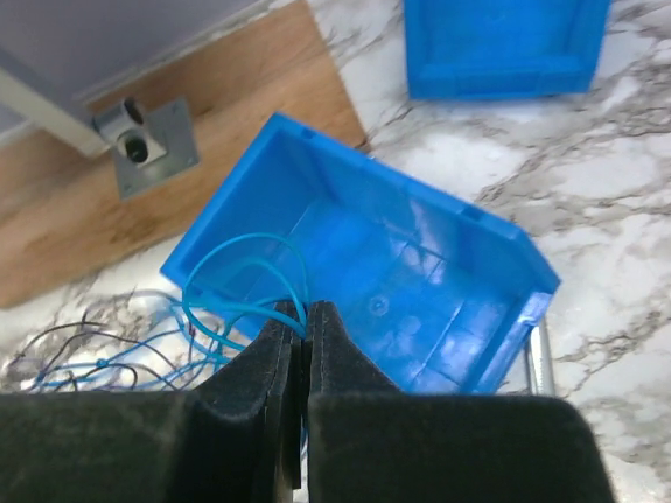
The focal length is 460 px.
Behind point x=497, y=375, at a greater camera distance, sits point x=253, y=53, by 0.206 metres.
Depth-wise, point x=109, y=305 exceeds point x=644, y=351 by 0.129 metres.
The picture puts point x=452, y=235 at a depth of 0.331 metres.
The 3D distance between point x=644, y=351 and point x=452, y=235 comes to 0.169 metres.
